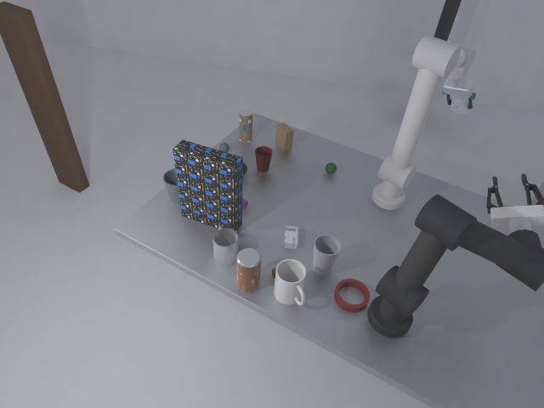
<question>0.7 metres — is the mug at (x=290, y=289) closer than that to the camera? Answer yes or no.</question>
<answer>No</answer>
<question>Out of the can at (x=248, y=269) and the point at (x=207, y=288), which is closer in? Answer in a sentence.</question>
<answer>The can at (x=248, y=269) is the nearer one.</answer>
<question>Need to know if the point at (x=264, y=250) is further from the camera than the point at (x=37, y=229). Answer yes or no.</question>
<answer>No</answer>
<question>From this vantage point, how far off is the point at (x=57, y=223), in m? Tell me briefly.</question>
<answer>Estimated at 2.14 metres.</answer>
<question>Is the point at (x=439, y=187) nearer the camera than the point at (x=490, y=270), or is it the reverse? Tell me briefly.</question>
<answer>The point at (x=490, y=270), it seems.</answer>
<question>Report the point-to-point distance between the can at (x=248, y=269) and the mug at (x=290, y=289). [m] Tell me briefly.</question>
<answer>About 0.12 metres.</answer>
